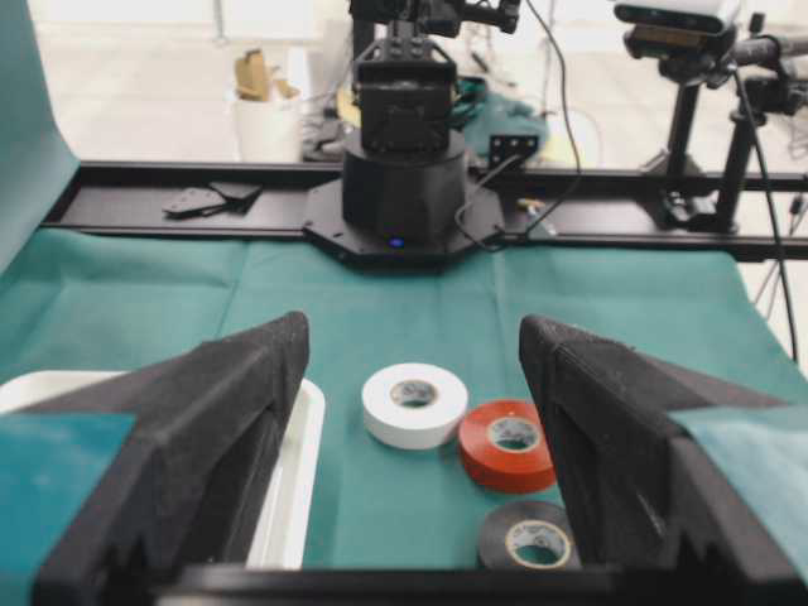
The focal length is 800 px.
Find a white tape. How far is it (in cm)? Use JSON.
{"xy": [417, 403], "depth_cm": 60.1}
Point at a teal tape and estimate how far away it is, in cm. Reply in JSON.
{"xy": [54, 455], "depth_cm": 9.2}
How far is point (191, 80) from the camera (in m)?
3.366
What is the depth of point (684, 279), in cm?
76.9
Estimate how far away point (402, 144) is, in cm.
77.6
